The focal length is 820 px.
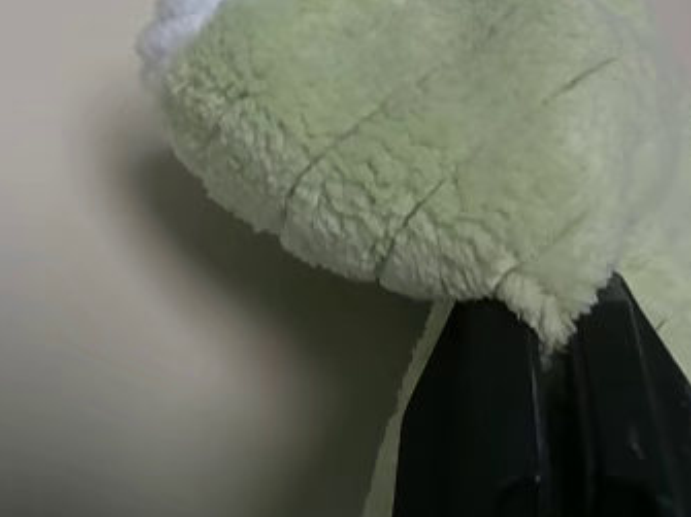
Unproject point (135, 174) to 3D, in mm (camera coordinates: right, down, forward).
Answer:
(-39, -16, 158)

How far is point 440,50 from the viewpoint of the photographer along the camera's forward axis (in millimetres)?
106

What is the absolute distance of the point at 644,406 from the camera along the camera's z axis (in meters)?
0.081

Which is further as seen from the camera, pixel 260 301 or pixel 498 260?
pixel 260 301

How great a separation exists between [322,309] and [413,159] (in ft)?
0.240

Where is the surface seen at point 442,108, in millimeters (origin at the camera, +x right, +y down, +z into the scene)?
(12, -19, 102)

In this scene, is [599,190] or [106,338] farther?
[106,338]

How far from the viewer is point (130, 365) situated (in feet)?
0.465

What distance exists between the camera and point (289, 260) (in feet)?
0.554

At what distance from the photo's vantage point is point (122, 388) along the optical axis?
13.9cm

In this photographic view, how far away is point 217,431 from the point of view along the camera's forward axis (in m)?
0.145

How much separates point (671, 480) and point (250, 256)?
10.6 centimetres

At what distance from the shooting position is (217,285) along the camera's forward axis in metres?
0.158

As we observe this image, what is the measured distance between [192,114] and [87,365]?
53mm

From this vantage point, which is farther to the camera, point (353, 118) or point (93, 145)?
point (93, 145)

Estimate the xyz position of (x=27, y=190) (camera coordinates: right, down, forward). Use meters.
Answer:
(-0.053, -0.012, 0.145)

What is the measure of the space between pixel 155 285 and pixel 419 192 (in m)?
0.068

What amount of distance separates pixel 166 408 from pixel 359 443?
0.125ft

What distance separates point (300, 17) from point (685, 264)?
3.38 inches

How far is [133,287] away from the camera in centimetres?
14.8

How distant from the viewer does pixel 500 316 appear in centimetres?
9.5
